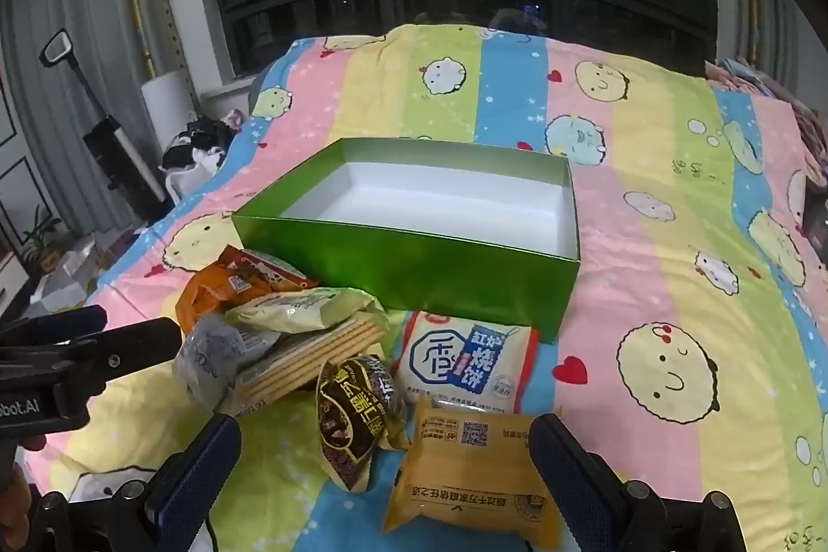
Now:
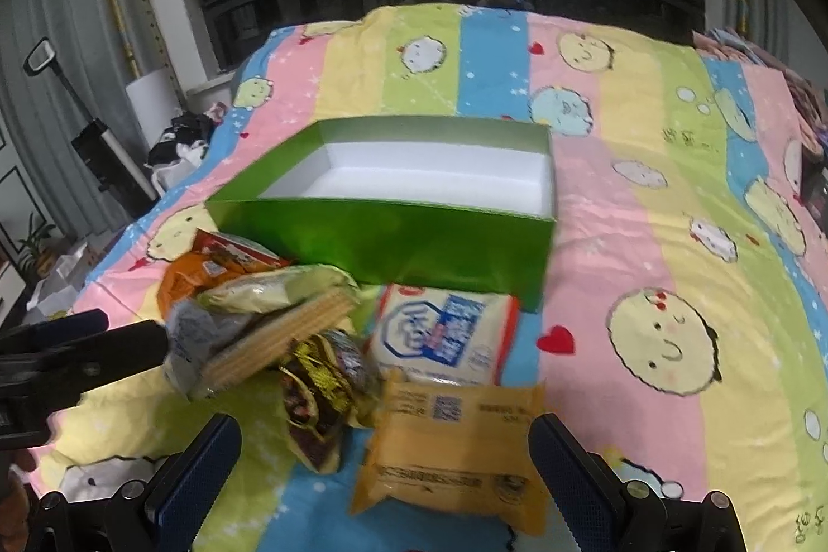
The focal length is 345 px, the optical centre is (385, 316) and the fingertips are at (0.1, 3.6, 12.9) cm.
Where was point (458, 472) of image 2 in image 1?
[484, 492]
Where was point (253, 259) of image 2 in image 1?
[282, 278]
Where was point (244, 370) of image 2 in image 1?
[276, 390]
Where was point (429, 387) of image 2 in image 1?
[457, 413]
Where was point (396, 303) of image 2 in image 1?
[423, 330]
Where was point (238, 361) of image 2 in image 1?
[270, 381]
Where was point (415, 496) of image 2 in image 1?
[445, 514]
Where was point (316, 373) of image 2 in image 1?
[354, 398]
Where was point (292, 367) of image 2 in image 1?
[331, 391]
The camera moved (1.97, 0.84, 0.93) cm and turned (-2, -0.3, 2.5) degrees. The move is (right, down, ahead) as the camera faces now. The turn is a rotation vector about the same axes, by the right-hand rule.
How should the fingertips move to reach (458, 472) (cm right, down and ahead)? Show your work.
In image 1: (484, 492)
Lens distortion: too large to triangulate
Depth ≈ 13.3 cm
Right of the camera ≈ 3.1 cm
Down from the camera ≈ 6.6 cm
Offset = (right, down, depth) - fingertips = (3.1, 6.6, 13.3) - (0.1, 3.6, 12.9) = (3.0, 3.0, 0.4) cm
Would the fingertips close on that exact spot? no
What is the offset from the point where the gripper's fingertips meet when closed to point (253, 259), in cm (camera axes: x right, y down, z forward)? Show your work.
In image 1: (282, 278)
Lens distortion: too large to triangulate
Depth ≈ 24.0 cm
Right of the camera ≈ -9.8 cm
Down from the camera ≈ -4.3 cm
Offset = (right, down, depth) - fingertips = (-9.8, -4.3, 24.0) - (0.1, 3.6, 12.9) = (-9.9, -7.9, 11.1) cm
Would the fingertips close on that exact spot? no
